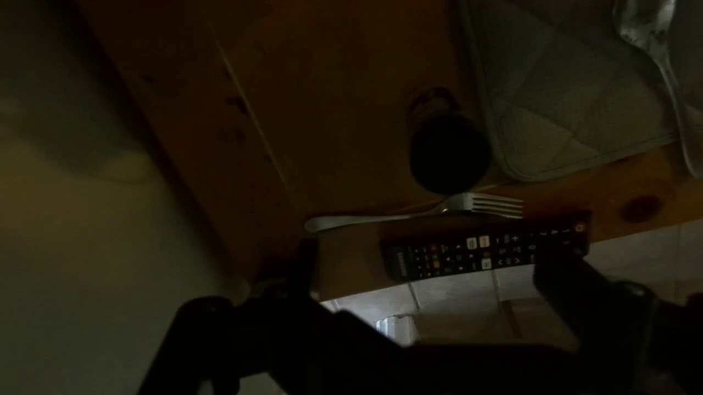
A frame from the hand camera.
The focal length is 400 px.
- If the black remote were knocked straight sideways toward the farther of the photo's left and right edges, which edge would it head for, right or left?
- left
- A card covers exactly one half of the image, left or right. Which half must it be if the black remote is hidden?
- right
